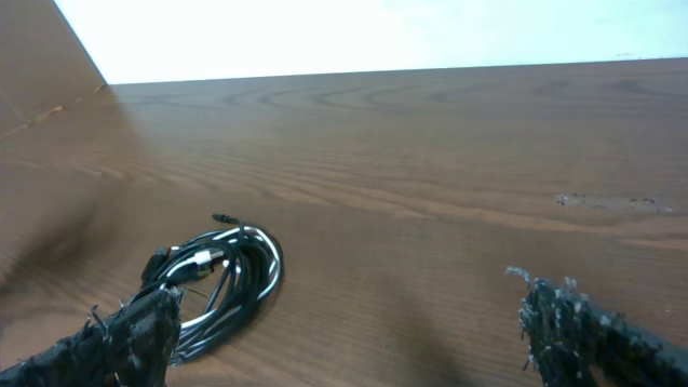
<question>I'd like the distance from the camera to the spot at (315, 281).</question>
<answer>30.2cm.</answer>
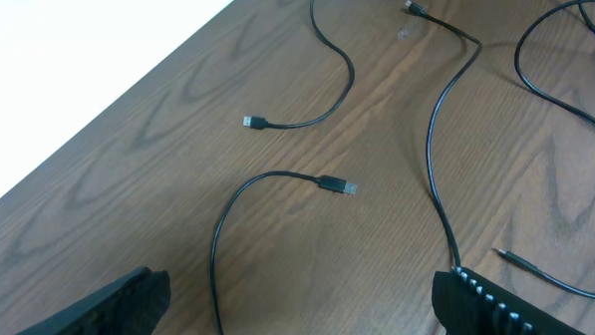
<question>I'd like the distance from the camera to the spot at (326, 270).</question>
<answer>31.9cm.</answer>
